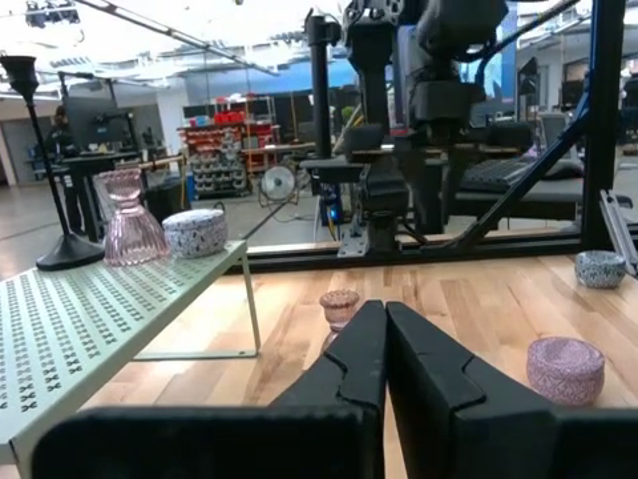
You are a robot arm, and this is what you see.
Question: Which is the more faraway one, point column 120, row 148 or point column 418, row 298?
Answer: point column 120, row 148

Question: What's the camera's distance to point column 130, row 230? (Unit: cm) Just the number.
Answer: 47.5

Question: Which sits further from the lens, point column 448, row 286 or point column 291, row 375?
Answer: point column 448, row 286

